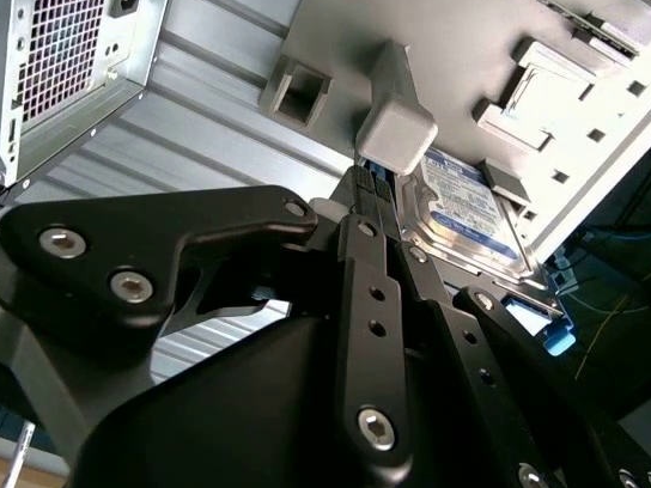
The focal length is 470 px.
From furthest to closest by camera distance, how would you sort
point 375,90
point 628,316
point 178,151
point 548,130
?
point 628,316
point 178,151
point 548,130
point 375,90

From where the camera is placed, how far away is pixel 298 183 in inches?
15.31

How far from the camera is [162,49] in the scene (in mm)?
335

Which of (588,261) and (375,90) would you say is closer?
(375,90)

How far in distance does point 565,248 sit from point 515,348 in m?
1.377

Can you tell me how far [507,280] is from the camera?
24.5 cm

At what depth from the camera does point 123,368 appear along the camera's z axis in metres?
0.072

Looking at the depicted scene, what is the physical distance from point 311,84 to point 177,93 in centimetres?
10.5

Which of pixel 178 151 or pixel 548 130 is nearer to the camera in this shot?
pixel 548 130

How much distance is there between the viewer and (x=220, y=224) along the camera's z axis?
0.095 metres

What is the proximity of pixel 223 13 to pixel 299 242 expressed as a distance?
26.5cm

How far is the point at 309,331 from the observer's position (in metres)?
0.089

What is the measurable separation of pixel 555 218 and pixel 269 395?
1.250 feet

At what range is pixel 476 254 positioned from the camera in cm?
24.9

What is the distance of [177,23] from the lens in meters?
0.325

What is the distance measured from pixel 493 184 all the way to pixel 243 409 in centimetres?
30.2

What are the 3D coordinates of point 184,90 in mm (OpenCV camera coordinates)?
(-105, -115, 352)

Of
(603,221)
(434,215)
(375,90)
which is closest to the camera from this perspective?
(434,215)

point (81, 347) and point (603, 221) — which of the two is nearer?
point (81, 347)

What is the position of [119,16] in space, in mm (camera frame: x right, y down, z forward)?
(-122, -135, 278)

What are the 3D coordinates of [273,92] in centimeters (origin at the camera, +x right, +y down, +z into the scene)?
(-3.8, -11.1, 34.5)

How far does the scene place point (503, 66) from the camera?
1.043 ft

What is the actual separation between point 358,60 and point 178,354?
1.190 feet
